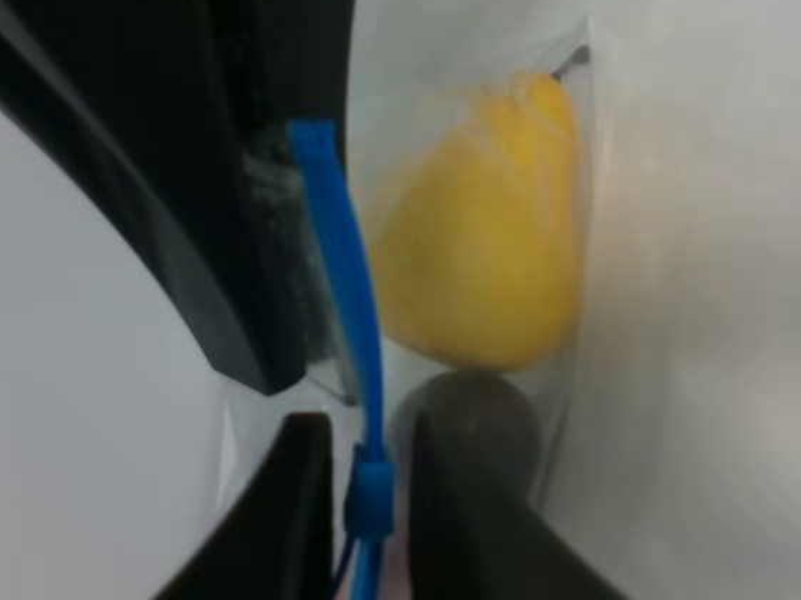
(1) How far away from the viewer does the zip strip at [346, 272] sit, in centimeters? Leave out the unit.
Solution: 11.2
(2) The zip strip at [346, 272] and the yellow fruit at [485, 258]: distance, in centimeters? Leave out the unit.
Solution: 10.3
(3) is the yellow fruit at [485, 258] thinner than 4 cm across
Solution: no
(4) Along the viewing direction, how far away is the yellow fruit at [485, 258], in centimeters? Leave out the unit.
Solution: 21.0
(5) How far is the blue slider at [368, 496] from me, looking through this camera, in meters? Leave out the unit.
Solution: 0.119
